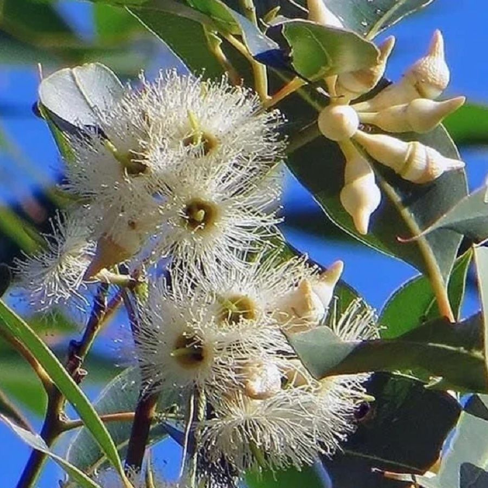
<question>Can I get the width of the pointed conical bud cap at x=430, y=70? In cm, please.</question>
<answer>0.8 cm</answer>
<question>Find the distance between the pointed conical bud cap at x=430, y=70 and the flower center disc at x=238, y=309. In cm, please.</question>
<answer>6.0 cm</answer>
